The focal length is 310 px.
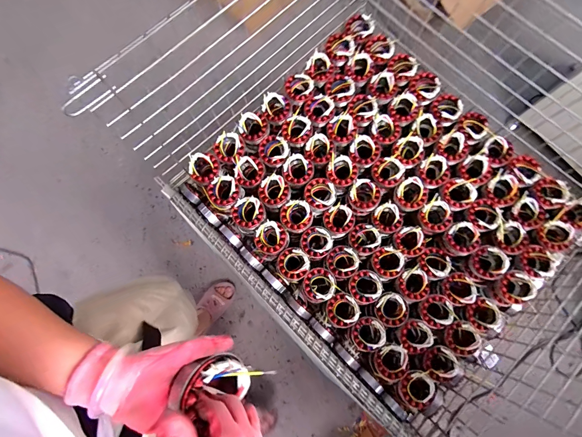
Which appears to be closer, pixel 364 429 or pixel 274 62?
pixel 274 62

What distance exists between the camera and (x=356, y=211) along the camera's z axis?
871mm

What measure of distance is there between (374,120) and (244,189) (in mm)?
420

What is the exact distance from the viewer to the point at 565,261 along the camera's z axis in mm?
872

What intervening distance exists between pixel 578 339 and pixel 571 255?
319mm

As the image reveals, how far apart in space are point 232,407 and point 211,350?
0.203 feet

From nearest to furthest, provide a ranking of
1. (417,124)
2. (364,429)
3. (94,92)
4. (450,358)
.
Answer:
(94,92), (450,358), (417,124), (364,429)

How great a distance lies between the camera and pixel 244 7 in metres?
0.60

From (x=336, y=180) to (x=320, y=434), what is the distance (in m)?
0.94

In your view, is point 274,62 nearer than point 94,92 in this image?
No

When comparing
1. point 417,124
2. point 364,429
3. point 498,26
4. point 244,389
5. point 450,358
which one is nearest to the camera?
point 244,389

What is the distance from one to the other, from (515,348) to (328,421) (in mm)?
704

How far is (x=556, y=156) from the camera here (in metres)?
0.82

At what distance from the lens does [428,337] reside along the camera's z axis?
31.78 inches

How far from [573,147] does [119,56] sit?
3.334 ft

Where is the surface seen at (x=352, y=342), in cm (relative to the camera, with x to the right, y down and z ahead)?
(16.9, 34.2, 84.5)

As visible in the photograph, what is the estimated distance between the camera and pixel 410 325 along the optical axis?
817 mm

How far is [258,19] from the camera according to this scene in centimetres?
65.5

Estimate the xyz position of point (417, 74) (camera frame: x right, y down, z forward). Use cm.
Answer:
(37.3, -42.5, 90.6)

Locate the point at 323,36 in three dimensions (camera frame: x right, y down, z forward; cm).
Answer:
(9.4, -52.5, 88.7)

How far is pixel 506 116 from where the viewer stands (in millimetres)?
843

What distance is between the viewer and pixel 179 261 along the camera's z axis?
1263mm

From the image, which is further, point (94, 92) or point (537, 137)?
point (537, 137)
